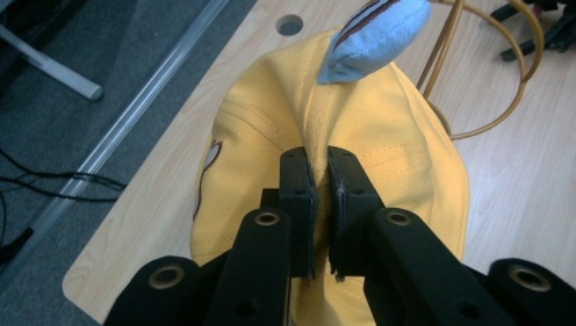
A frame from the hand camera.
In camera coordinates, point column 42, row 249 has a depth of 43 in.
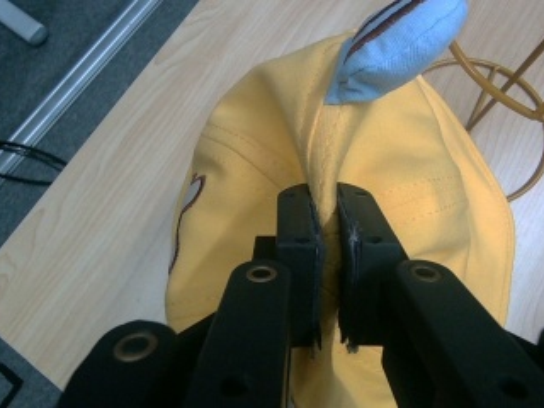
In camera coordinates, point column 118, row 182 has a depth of 15 in.
